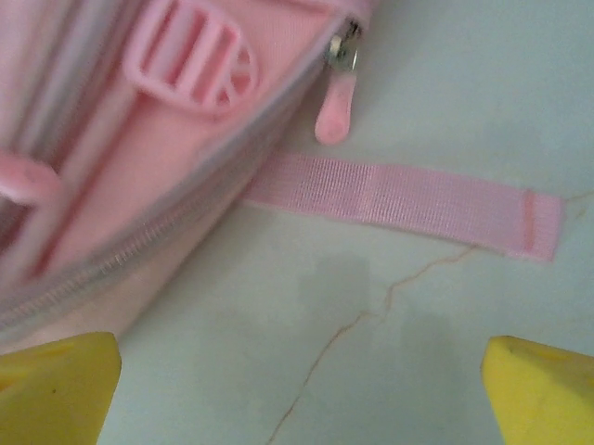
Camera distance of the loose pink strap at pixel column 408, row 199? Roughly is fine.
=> Its depth is about 6 inches.
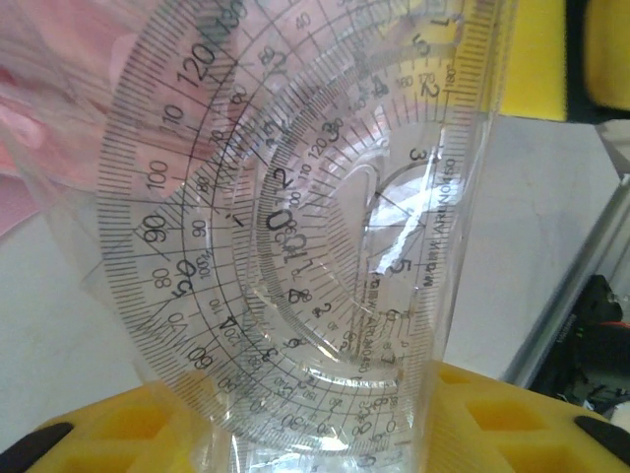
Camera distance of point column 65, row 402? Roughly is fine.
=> Its depth is about 8 inches.
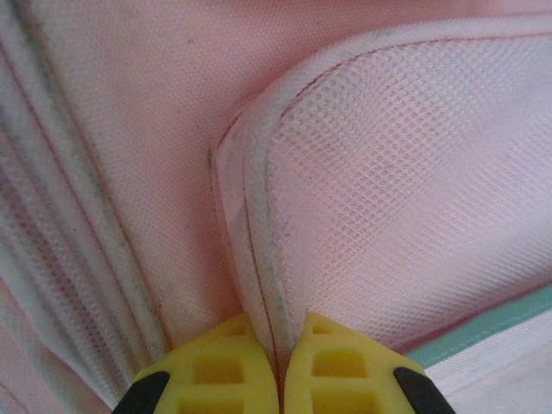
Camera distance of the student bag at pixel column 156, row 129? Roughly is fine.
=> Its depth is about 3 inches.
